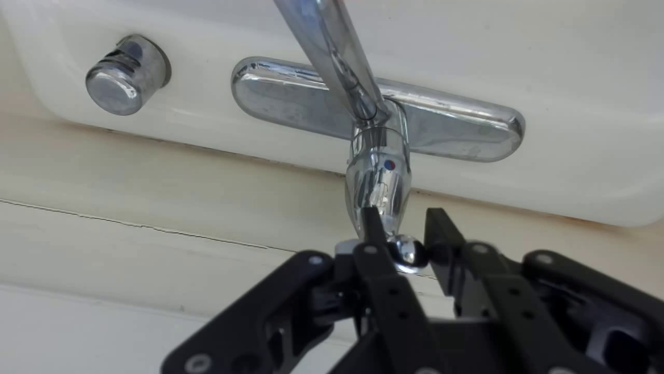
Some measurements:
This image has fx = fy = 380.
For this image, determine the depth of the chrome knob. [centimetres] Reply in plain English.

The chrome knob sits about 28.3 cm away.

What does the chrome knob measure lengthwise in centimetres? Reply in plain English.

Estimated 6.8 cm.

